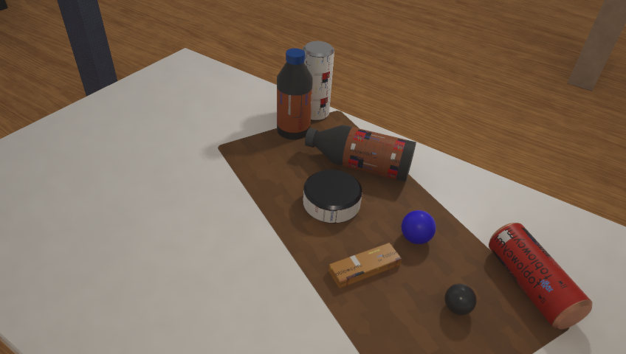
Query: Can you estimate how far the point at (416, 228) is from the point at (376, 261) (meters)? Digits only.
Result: 0.070
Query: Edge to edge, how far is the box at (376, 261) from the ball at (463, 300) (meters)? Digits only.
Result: 0.070
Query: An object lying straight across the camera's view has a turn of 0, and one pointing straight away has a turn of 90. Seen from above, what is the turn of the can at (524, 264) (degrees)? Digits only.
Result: 70
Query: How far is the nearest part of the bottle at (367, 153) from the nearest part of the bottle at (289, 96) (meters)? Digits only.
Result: 0.028
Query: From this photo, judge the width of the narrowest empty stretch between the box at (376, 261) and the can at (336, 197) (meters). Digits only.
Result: 0.065
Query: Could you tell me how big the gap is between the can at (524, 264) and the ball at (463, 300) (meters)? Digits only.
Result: 0.065
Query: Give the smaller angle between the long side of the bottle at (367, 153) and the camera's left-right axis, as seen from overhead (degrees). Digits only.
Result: 19
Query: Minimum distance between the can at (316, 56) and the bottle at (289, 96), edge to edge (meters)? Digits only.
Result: 0.008
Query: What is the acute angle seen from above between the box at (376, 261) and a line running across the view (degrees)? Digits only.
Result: 26
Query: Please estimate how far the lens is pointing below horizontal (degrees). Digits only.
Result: 41
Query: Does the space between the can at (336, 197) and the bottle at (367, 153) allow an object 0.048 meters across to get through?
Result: No
